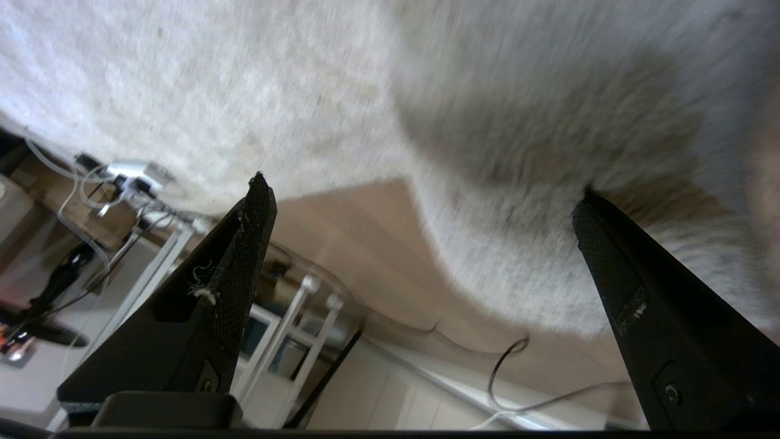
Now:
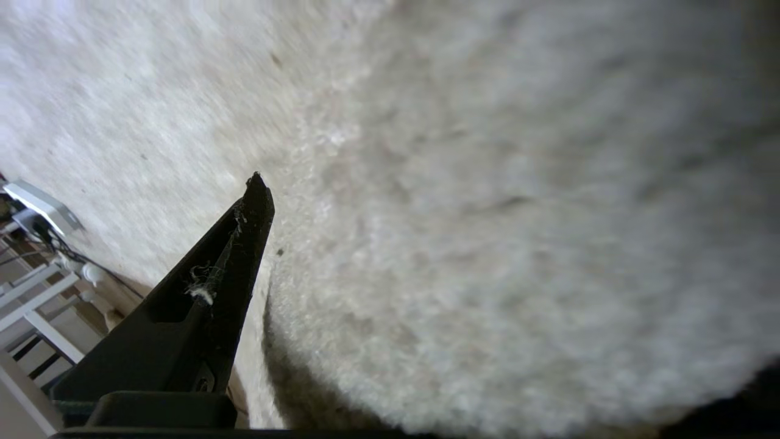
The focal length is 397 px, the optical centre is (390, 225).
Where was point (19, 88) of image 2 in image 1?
[57, 37]
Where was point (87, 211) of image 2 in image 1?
[168, 155]
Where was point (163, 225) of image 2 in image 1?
[214, 113]
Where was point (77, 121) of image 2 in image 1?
[105, 37]
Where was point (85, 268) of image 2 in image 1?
[195, 222]
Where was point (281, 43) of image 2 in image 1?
out of view
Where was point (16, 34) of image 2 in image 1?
out of view
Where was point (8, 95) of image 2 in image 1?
[57, 55]
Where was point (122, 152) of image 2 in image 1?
[147, 43]
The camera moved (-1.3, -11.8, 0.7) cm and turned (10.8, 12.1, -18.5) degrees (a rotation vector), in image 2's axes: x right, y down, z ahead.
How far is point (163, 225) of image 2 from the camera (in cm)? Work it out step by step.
Match in image 1: (214, 113)
Lens distortion: small
With the camera's turn undone = (214, 113) rotated by (-10.8, -12.1, 18.5) degrees = (153, 115)
Shift in y = 115 - 225 = -110 px
Pixels from centre = 115 - 225 = -110 px
Depth = (focal length · move down - pixels from centre · move ahead) / shift = (397 · (-11.8) - (-110) · 0.7) / (-110) = (-4684.6 - (-77)) / (-110) = -4607.6 / (-110) = 41.9 cm
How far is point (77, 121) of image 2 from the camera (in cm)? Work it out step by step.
Match in image 1: (105, 37)
Lens distortion: small
With the camera's turn undone = (105, 37) rotated by (-10.8, -12.1, 18.5) degrees = (68, 0)
Shift in y = 0 - 121 = -121 px
Pixels from centre = 0 - 225 = -225 px
Depth = (focal length · move down - pixels from centre · move ahead) / shift = (397 · (-11.8) - (-225) · 0.7) / (-121) = (-4684.6 - (-157.5)) / (-121) = -4527.1 / (-121) = 37.4 cm
